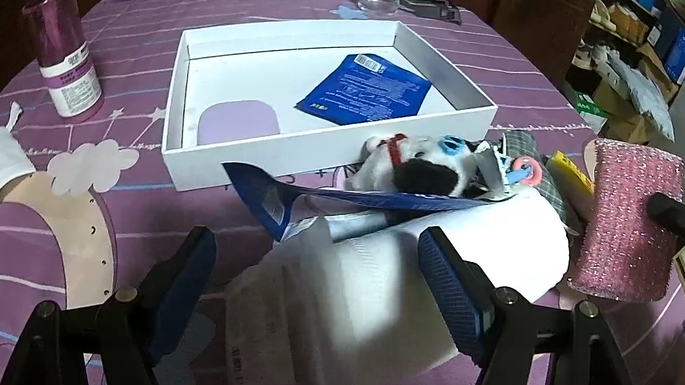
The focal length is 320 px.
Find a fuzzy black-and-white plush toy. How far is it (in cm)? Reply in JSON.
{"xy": [412, 165], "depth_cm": 16.3}
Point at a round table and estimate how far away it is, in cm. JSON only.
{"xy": [504, 63], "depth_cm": 41.2}
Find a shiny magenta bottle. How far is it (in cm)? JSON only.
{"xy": [60, 48], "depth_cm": 20.3}
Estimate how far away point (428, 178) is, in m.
0.156
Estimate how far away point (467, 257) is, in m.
0.118
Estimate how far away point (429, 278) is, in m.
0.102
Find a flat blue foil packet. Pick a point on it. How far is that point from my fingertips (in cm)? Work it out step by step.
Where the fingertips would meet: at (314, 227), depth: about 13.1 cm
Flat blue foil packet: at (366, 96), depth: about 29.1 cm
Ahead = object depth - fingertip depth = 29.1 - 13.1 = 16.0 cm
Right of the fingertips: about 4.8 cm
Down from the fingertips: about -8.1 cm
Distance = sqrt(ahead^2 + right^2 + down^2) = sqrt(16.0^2 + 4.8^2 + (-8.1)^2) = 18.6 cm
